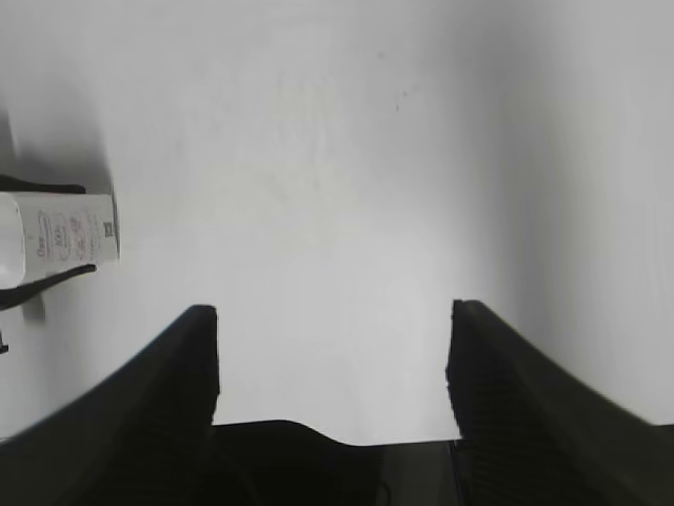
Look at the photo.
- between pixel [600, 152] and pixel [570, 386] which is further from camera
- Pixel [600, 152].
- Could you work out the distance between pixel [79, 142] and pixel [125, 421]? (Unit: mm)
- 378 mm.
- Determine whether pixel [405, 302] or pixel [125, 421] is closer to the camera.
- Pixel [125, 421].
- distance camera pixel [79, 142]
(Unit: mm)
- 399 mm.
- How much distance separates the camera from pixel [120, 216]? (Unit: mm)
- 398 mm.
- Tell me the distance from the camera to pixel [385, 151]. (Unit: mm)
- 353 mm.
- Next, the distance between pixel [600, 152] and pixel [120, 216]. (Unit: mm)
- 341 mm.
